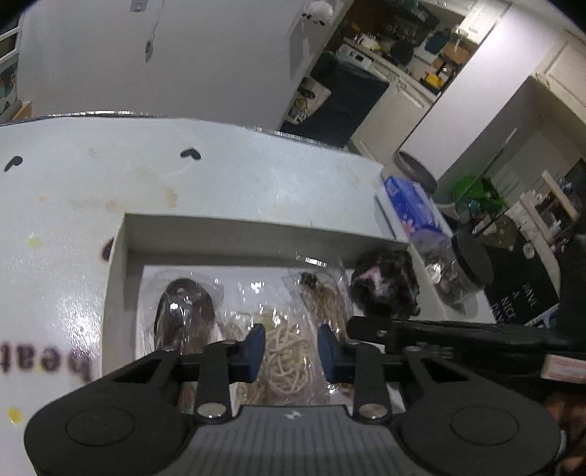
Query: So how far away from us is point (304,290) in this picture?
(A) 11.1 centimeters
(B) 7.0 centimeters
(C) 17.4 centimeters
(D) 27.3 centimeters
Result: D
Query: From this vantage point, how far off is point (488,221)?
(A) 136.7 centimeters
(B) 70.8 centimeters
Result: A
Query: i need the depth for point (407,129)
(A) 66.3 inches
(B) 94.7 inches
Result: A
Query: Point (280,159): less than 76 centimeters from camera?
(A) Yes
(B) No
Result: A
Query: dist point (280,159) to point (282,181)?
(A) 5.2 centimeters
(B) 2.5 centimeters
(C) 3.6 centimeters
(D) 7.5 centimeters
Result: A
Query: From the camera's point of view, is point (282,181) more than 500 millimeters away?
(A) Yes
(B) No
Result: B
